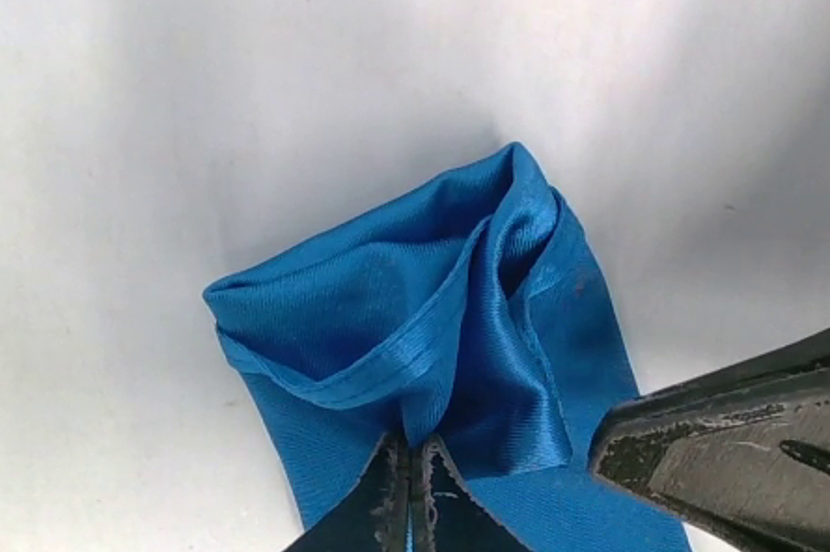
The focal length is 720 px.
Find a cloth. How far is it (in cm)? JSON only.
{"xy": [452, 312], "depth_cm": 13.8}
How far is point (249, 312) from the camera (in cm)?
14.6
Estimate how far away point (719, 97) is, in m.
0.164
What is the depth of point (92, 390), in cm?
15.6
